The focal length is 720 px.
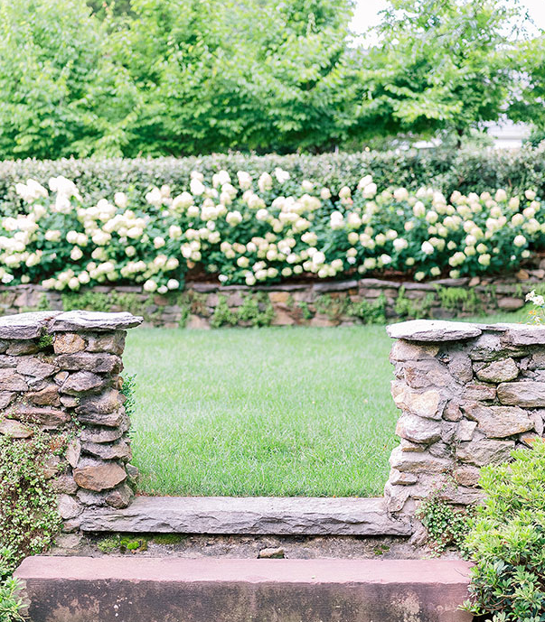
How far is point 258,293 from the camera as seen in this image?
834 centimetres

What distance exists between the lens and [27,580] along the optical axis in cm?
297

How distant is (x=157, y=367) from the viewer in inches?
240

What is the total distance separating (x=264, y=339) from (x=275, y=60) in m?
5.24

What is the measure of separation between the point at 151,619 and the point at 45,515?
0.73 meters

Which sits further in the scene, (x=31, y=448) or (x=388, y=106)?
(x=388, y=106)

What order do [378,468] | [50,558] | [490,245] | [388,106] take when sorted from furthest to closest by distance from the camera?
[388,106]
[490,245]
[378,468]
[50,558]

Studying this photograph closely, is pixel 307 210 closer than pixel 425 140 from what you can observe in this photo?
Yes

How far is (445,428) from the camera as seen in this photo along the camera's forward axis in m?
3.30

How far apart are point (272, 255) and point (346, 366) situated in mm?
2355

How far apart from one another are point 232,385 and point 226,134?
6689 mm

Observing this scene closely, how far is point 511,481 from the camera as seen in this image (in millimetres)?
3069

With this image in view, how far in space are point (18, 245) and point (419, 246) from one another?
4435 mm

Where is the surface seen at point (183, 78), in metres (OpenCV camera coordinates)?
(-1.33, -3.48, 10.75)

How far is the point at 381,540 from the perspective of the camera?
130 inches

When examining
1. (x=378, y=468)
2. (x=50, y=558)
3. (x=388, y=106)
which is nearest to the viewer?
(x=50, y=558)

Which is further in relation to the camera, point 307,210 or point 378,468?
point 307,210

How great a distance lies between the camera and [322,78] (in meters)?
10.7

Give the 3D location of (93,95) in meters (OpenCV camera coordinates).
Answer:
(-2.72, -3.28, 10.88)

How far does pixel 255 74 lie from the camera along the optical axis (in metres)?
10.6

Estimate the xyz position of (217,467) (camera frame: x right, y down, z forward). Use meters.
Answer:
(-0.29, 0.82, 3.82)

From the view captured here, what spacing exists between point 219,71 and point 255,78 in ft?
1.80

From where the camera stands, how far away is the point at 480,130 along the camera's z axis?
12549mm
